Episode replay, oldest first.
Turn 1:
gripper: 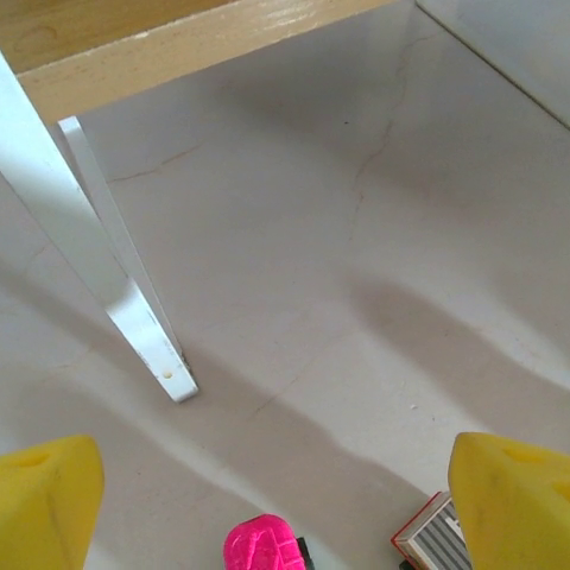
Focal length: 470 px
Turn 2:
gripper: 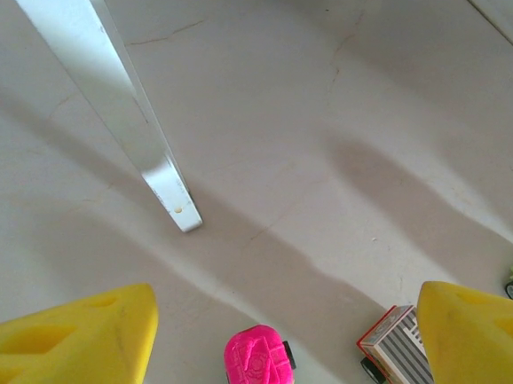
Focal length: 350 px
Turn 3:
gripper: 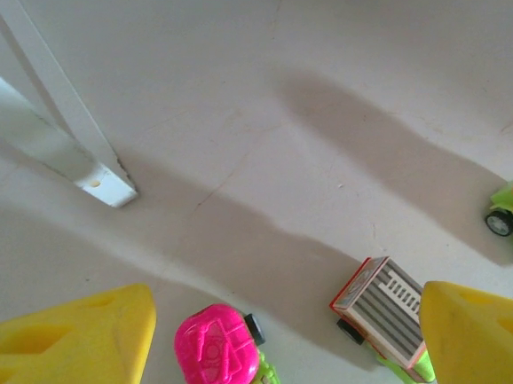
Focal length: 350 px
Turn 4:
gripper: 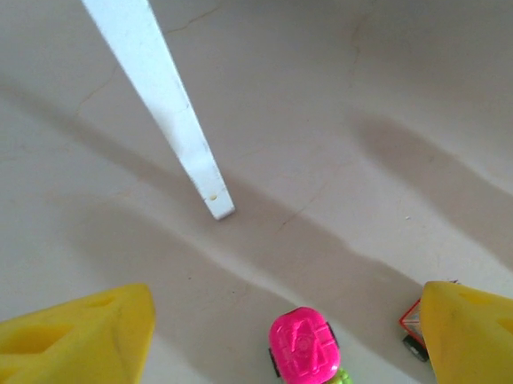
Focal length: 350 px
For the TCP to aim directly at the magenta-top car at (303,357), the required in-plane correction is 0.01 m right and 0.05 m down.
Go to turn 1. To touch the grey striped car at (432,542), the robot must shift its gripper 0.05 m right, 0.07 m down and 0.03 m forward.
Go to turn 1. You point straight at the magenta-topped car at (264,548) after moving 0.00 m left and 0.07 m down.
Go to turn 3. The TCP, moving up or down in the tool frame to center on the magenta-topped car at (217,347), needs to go 0.03 m down.
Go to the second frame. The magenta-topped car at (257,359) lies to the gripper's left.
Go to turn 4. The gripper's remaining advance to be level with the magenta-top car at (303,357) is 0.02 m.
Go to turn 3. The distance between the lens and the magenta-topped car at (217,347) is 0.12 m.
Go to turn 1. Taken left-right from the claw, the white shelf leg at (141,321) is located 0.04 m left.
